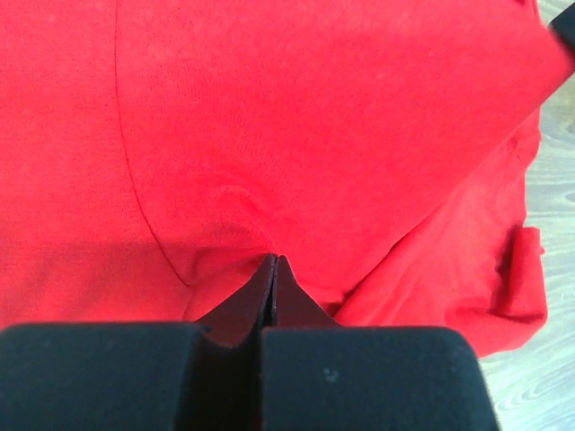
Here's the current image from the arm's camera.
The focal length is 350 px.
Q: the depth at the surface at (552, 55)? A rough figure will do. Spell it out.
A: fifteen centimetres
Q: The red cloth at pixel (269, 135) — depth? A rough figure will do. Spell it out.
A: sixteen centimetres
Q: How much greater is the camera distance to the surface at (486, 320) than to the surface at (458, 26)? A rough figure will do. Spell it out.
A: nine centimetres
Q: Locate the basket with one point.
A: not in the image
